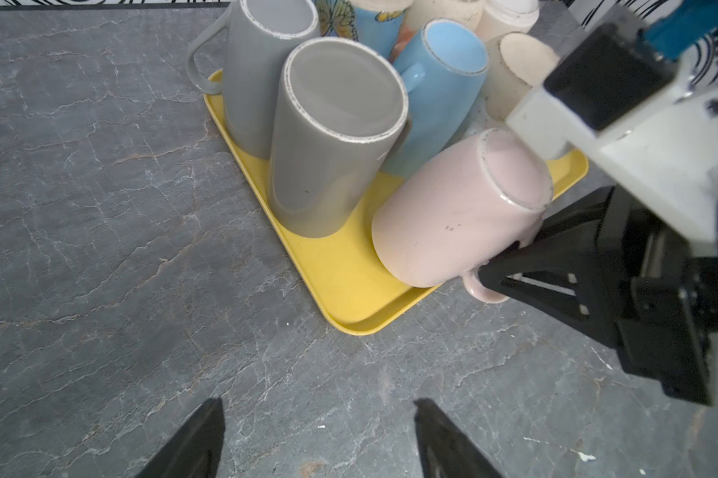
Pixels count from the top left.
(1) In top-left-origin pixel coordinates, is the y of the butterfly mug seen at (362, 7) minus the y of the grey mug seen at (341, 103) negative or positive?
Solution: negative
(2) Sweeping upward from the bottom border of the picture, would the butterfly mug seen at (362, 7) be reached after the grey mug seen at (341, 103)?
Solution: yes
